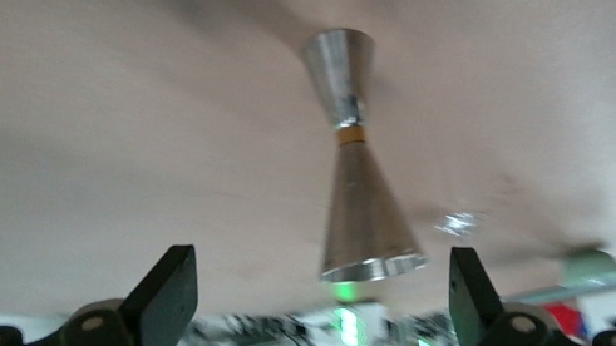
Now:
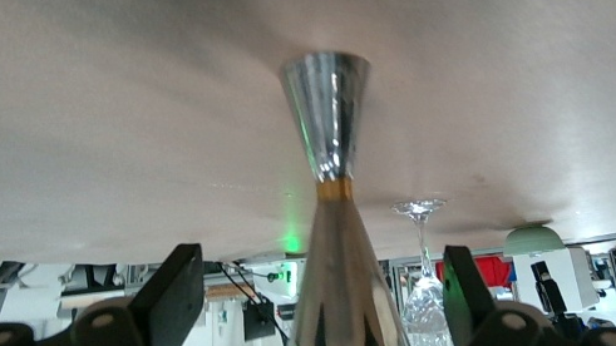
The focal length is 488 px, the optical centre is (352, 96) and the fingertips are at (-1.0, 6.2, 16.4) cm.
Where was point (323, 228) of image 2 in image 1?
[343, 175]
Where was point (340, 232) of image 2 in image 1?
[361, 176]
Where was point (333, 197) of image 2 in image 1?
[350, 140]
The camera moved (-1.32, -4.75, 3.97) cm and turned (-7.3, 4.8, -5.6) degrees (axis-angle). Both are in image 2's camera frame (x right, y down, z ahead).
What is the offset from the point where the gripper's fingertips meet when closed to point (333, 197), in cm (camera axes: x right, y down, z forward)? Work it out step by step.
In image 1: (350, 140)
Lens distortion: small
Without the rotation = (350, 140) rotated by (7.3, -4.8, 5.6) degrees = (308, 75)
Shift in y = 75 - 197 = -122 px
Pixels from centre = 75 - 96 = -21 px
Depth = (focal length * move down - pixels from centre * move ahead) / shift = (488 * (-4.75) - (-21) * 3.97) / (-122) = (-2318 - (-83.37)) / (-122) = -2234.63 / (-122) = 18.3 cm
Right of the camera = (x - centre x) * depth / focal length = (333 - 352) * 18.3 / 488 = -0.7 cm
Down from the camera = (y - centre y) * depth / focal length = (197 - 96) * 18.3 / 488 = 3.8 cm
From the fingertips = (right, down, depth) - fingertips = (-0.7, 3.8, 18.3) - (-1.0, 6.2, 16.4) = (0.3, -2.4, 1.9) cm
If I closed now, would that point be between the fingertips? no
